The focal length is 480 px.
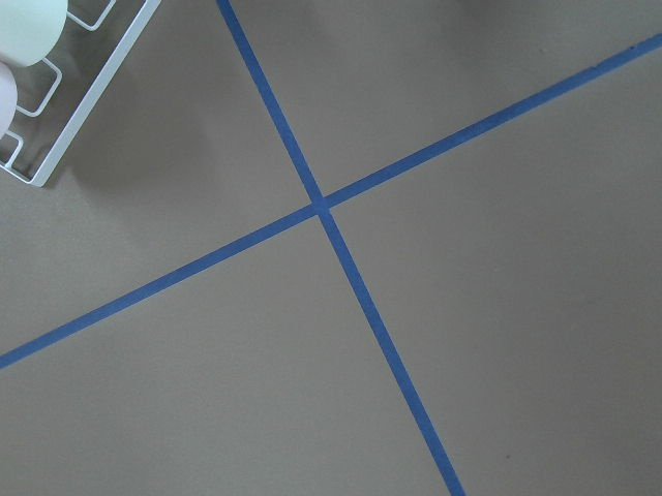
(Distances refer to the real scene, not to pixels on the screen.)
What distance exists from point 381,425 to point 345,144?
8.51 inches

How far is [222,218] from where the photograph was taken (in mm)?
383

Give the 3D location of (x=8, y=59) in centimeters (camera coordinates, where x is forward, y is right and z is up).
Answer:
(31.6, -21.4, 12.7)

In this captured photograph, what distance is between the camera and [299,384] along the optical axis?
36.8 cm

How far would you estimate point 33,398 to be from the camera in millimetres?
389

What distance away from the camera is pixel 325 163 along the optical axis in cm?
37.8

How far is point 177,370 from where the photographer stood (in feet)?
1.24

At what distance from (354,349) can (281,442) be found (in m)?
0.09

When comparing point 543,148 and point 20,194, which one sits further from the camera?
point 20,194

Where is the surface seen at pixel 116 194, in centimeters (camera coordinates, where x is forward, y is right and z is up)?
(39.3, -17.6, 4.6)

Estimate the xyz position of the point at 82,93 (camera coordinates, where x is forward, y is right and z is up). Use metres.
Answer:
(0.400, -0.208, 0.131)

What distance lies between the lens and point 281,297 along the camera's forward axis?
0.37 m

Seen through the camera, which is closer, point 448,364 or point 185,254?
point 448,364

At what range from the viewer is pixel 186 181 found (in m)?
0.39

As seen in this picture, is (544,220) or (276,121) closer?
(544,220)

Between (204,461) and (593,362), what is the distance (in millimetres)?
299

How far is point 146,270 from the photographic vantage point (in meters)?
0.39

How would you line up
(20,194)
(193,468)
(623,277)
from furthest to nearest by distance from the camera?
(20,194) > (193,468) > (623,277)

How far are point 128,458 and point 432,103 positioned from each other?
0.36m

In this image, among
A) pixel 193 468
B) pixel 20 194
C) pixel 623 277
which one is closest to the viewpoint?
pixel 623 277

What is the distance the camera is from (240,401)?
0.37 meters

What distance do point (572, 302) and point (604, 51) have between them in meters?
0.19

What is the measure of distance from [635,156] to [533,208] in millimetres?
83
